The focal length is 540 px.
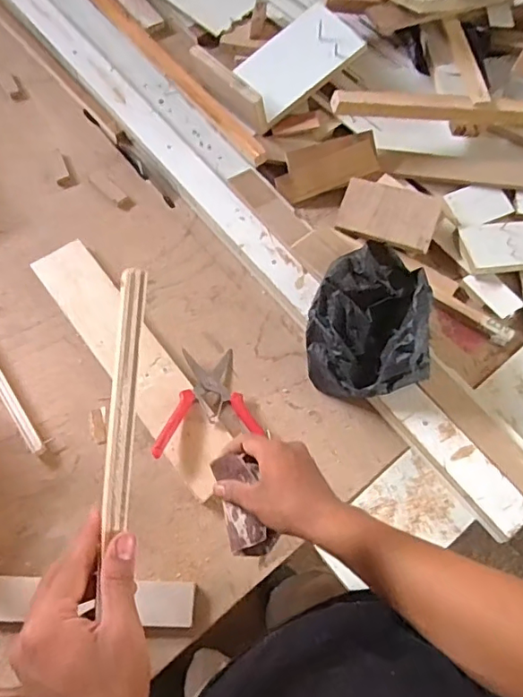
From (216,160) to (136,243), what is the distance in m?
0.190

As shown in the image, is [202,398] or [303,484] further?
[202,398]

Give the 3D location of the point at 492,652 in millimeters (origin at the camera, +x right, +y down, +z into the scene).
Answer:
(170, 223, 398)

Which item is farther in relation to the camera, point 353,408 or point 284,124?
point 284,124

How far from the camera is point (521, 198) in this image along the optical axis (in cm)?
85.8

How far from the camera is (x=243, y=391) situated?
29.40 inches

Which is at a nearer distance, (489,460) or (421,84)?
(489,460)

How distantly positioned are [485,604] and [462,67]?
2.688ft

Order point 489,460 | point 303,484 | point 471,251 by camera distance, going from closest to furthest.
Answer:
point 303,484, point 489,460, point 471,251

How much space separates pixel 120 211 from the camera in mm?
847

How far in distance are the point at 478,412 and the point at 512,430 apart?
52 mm

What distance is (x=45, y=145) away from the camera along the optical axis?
2.878ft

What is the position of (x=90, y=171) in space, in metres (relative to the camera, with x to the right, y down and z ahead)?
(-0.273, -0.282, 0.867)

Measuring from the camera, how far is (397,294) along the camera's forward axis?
717mm

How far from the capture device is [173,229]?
841 mm

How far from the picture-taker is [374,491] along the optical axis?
0.709m

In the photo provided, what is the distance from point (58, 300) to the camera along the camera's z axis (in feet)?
2.504

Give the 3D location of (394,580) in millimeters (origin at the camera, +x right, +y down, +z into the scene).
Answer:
(110, 192, 451)

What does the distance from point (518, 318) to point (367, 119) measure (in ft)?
1.332

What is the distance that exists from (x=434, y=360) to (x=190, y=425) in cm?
34.5

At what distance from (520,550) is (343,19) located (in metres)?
1.304

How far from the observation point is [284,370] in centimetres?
76.4

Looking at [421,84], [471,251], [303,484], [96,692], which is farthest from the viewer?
[421,84]
